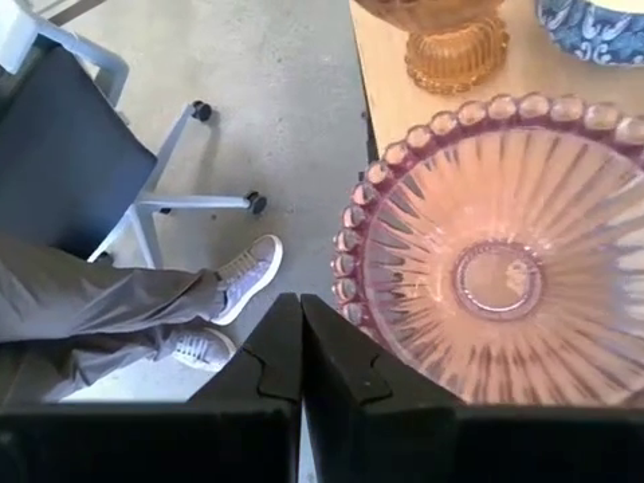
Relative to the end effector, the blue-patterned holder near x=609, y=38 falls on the right.
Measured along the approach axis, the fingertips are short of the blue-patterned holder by 53 millimetres.
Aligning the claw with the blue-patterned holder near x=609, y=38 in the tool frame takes 98 millimetres to the right and 68 millimetres up.
